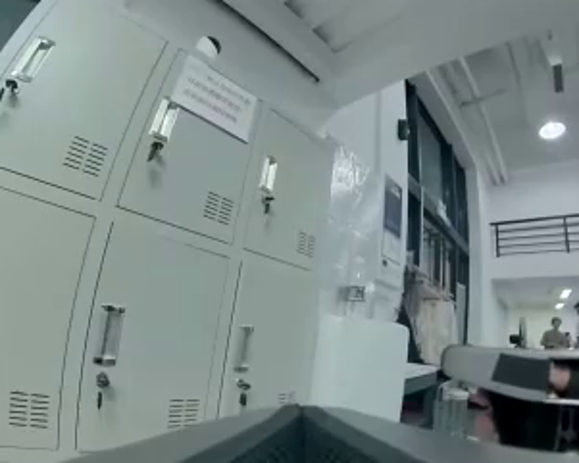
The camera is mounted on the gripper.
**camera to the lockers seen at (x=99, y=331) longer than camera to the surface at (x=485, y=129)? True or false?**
False.

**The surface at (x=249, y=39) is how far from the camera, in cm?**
144.3 cm.

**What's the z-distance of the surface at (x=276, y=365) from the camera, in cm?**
69.3 cm.

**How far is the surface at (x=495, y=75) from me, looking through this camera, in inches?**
158.6 in.

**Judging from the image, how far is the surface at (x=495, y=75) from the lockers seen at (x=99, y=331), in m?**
5.907 m.

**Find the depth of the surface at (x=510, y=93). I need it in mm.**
4177 mm.

